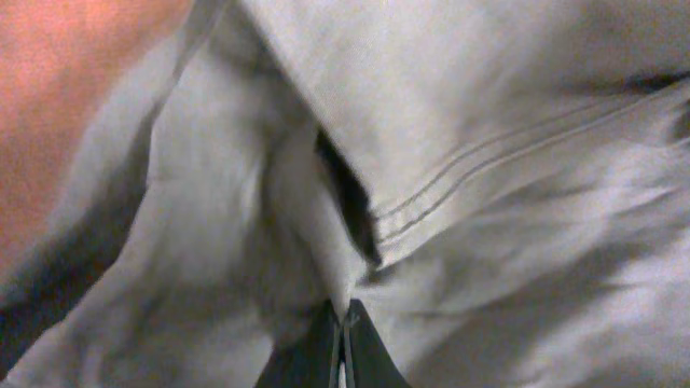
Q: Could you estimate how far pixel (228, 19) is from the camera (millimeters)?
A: 150
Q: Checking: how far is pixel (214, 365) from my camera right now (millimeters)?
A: 138
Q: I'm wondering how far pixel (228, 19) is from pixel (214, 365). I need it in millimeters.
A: 144
